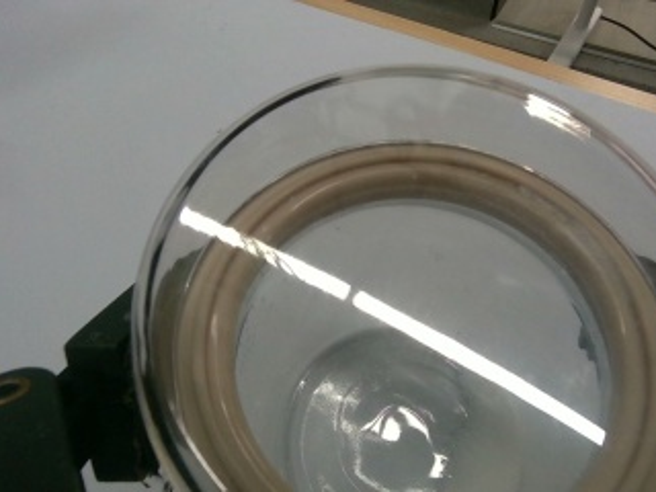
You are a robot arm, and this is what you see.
**closer to camera: the spot at (628, 58) or the spot at (310, 21)?**
the spot at (310, 21)

**Please report the distance between the lens and the spot at (423, 58). A rough figure will do.**
Estimated at 27 centimeters.

**Please determine whether the spot at (230, 74) is closer to the camera than the spot at (622, 42). Return a boolean.**
true

**What's the 3D distance the spot at (232, 99) to the spot at (622, 42)? A rough figure will do.**
Around 161 centimeters, point to point.

**Could you work out the distance between the spot at (230, 74) and the spot at (628, 58)? A rough figure will do.**
It's about 152 centimeters.

**Camera-to-spot at (435, 48) range? A rough figure will do.**
Close to 27 centimeters.

